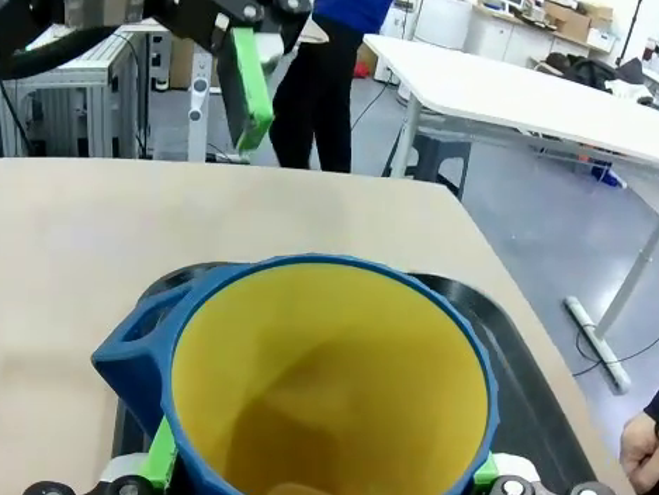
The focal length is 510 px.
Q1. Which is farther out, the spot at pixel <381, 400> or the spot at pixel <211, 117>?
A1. The spot at pixel <211, 117>.

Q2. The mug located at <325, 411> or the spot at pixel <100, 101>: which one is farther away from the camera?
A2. The spot at pixel <100, 101>.

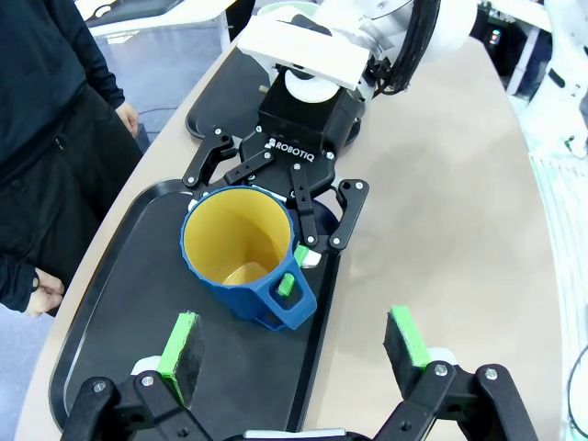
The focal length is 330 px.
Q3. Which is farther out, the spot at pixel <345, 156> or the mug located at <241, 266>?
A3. The spot at pixel <345, 156>.

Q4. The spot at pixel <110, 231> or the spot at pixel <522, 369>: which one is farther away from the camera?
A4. The spot at pixel <110, 231>.

